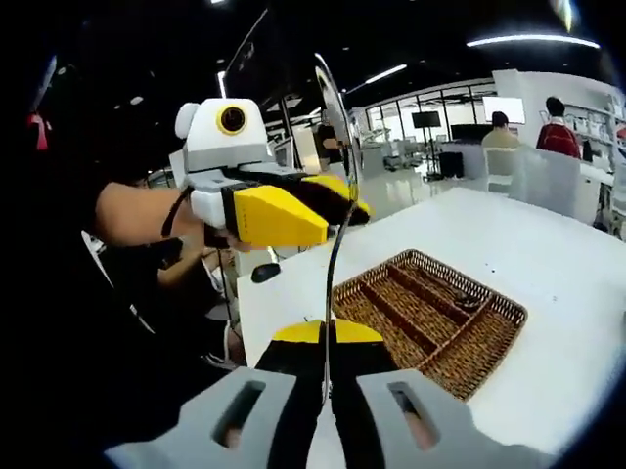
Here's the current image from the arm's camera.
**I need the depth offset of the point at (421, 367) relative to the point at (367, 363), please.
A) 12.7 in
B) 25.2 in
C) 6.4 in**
C) 6.4 in

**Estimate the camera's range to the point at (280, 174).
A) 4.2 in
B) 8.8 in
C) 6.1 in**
C) 6.1 in

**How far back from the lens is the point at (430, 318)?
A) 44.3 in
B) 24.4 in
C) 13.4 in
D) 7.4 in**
C) 13.4 in

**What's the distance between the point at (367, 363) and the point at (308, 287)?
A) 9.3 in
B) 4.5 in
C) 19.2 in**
C) 19.2 in

